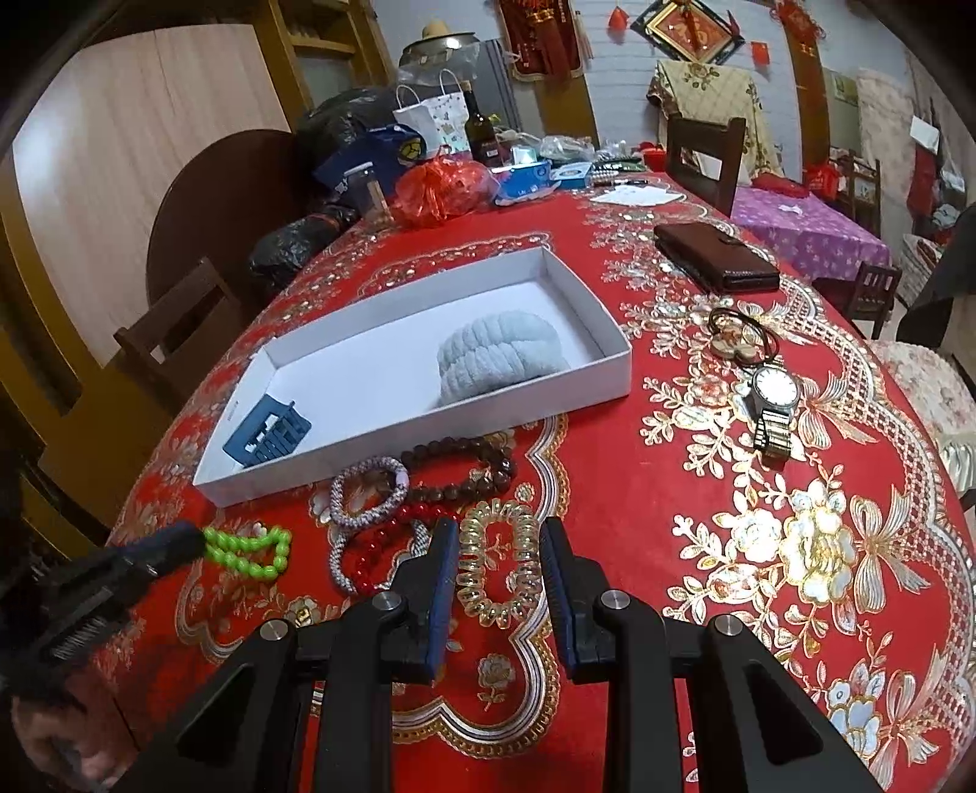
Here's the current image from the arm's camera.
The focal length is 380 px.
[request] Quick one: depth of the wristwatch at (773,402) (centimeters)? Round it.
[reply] 18 cm
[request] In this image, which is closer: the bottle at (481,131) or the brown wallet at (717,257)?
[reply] the brown wallet
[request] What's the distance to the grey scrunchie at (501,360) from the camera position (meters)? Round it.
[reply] 0.21 m
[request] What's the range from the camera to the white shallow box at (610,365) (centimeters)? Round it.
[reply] 21 cm
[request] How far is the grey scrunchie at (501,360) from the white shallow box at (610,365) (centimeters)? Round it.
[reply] 6 cm
